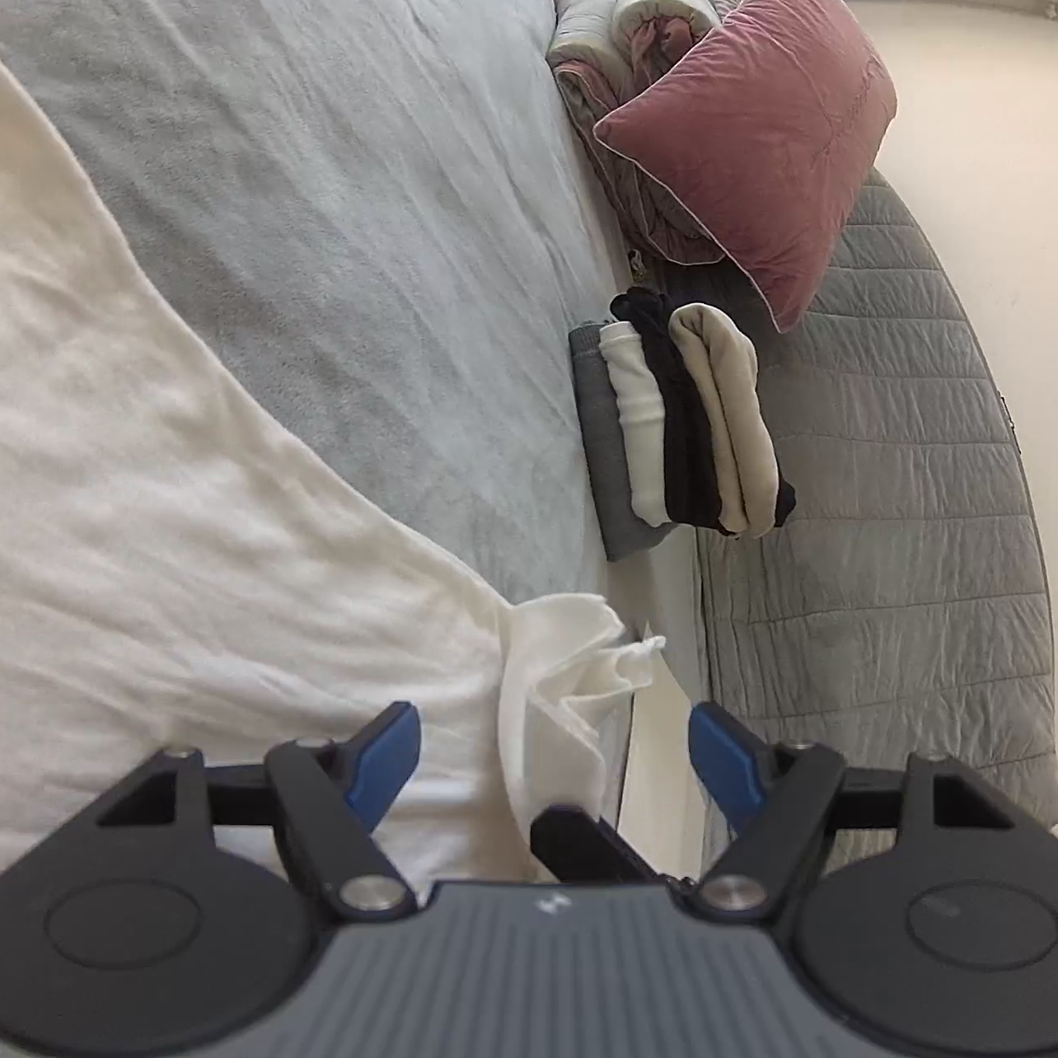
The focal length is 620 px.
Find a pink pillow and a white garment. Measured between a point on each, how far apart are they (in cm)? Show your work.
Pink pillow: at (762, 129), depth ≈ 62.7 cm
White garment: at (620, 342), depth ≈ 44.4 cm
Offset in the image plane ≈ 46.4 cm
Depth offset = 62.7 - 44.4 = 18.3 cm
Straight-line distance = √(offset in the image plane² + depth offset²) = √(46.4² + 18.3²) = 49.9 cm
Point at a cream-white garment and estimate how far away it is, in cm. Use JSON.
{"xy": [716, 349], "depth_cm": 44.4}
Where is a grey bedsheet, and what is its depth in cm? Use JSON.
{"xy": [354, 185], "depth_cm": 18.6}
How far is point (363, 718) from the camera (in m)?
0.154
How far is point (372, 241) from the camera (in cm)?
19.6
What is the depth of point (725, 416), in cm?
45.7
